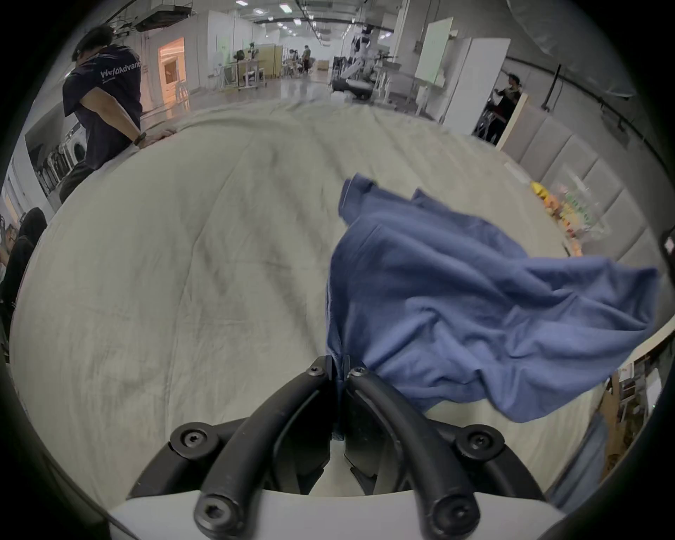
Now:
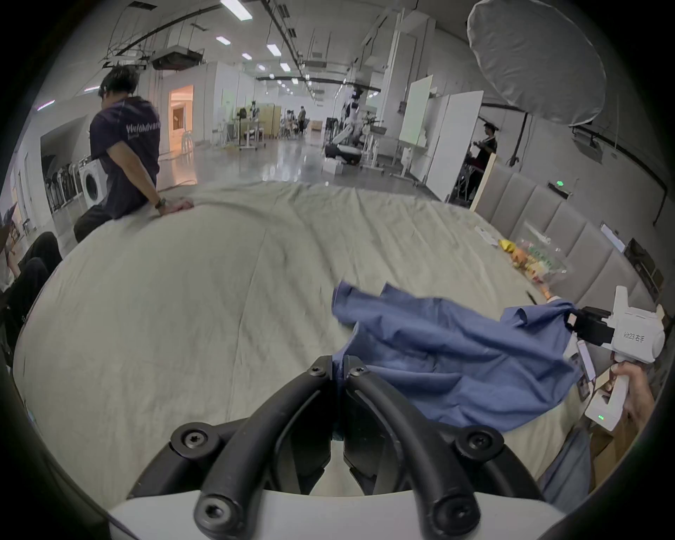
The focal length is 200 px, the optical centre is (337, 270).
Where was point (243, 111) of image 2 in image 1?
[240, 53]
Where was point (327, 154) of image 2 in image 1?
[335, 88]
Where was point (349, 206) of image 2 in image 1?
[361, 116]
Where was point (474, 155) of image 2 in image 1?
[495, 102]
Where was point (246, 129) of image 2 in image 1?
[245, 71]
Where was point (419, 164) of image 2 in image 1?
[436, 104]
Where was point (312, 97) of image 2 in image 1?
[318, 38]
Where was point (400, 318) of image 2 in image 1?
[441, 232]
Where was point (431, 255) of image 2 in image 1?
[464, 174]
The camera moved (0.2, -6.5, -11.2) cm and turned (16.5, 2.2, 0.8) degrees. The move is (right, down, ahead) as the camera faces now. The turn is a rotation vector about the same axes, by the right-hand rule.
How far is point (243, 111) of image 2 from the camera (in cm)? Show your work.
In image 1: (240, 53)
Lens distortion: too large to triangulate
Depth ≈ 395.2 cm
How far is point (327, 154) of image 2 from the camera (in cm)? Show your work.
In image 1: (335, 88)
Lens distortion: too large to triangulate
Depth ≈ 338.7 cm
